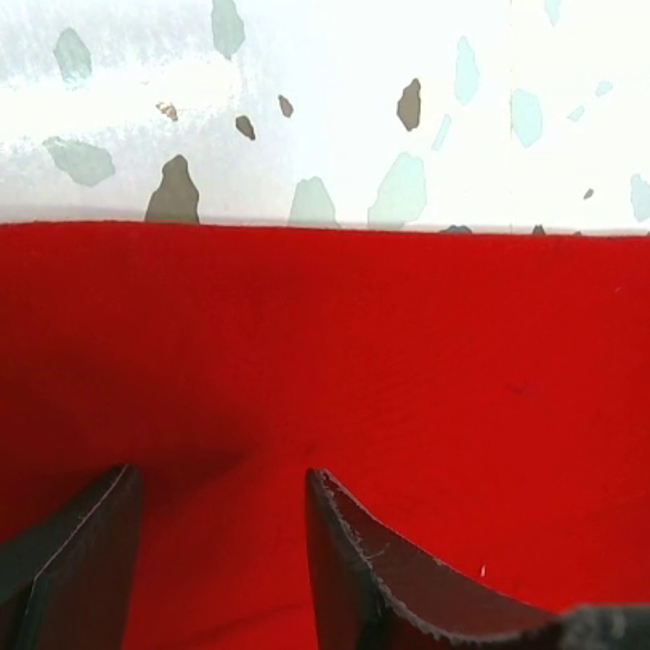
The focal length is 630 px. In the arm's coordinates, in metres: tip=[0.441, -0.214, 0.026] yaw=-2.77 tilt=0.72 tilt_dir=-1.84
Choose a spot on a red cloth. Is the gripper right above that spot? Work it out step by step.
Red cloth: pixel (535, 402)
Going straight down, the gripper lands at: (202, 463)
Error right in the picture ~ 0.126 m
Error up in the picture ~ -0.003 m
Picture right, in the arm's axes = (cos(yaw), sin(yaw)) = (cos(-2.77), sin(-2.77)) = (-0.932, -0.363)
Picture up, in the arm's axes = (-sin(yaw), cos(yaw)) = (0.363, -0.932)
Move = error right * picture right + error up * picture up = 0.126 * (-0.932, -0.363) + (-0.003) * (0.363, -0.932) = (-0.119, -0.043) m
New position = tip + move = (0.441, -0.214) + (-0.119, -0.043) = (0.322, -0.257) m
Distance to move = sqrt((-0.119)**2 + (-0.043)**2) = 0.127 m
Lined up (within 0.02 m)? 0.127 >= 0.02, so no
